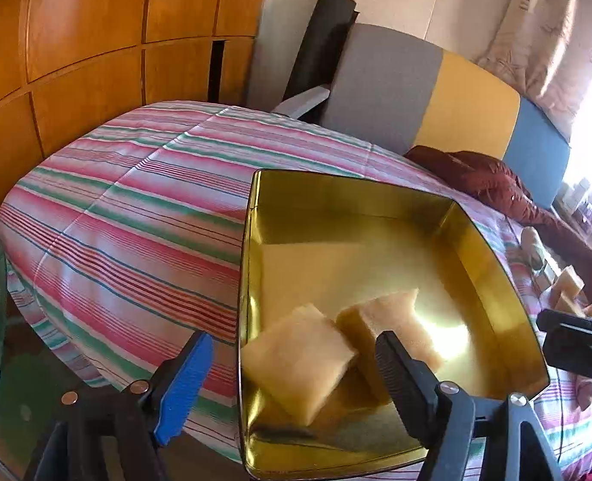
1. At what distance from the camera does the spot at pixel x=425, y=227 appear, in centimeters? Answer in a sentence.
The spot at pixel x=425, y=227 sits 34.2cm from the camera.
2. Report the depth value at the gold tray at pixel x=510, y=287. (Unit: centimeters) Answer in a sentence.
The gold tray at pixel x=510, y=287 sits 21.4cm from the camera.
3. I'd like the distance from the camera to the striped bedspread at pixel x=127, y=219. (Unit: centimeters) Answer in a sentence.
The estimated depth of the striped bedspread at pixel x=127, y=219 from the camera is 25.6cm.
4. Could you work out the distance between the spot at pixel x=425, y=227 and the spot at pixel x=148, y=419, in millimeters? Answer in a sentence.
The distance separating the spot at pixel x=425, y=227 and the spot at pixel x=148, y=419 is roughly 372mm.
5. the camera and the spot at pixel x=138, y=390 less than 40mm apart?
Nope.
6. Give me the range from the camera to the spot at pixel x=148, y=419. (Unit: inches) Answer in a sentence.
The camera is separated from the spot at pixel x=148, y=419 by 2.1in.
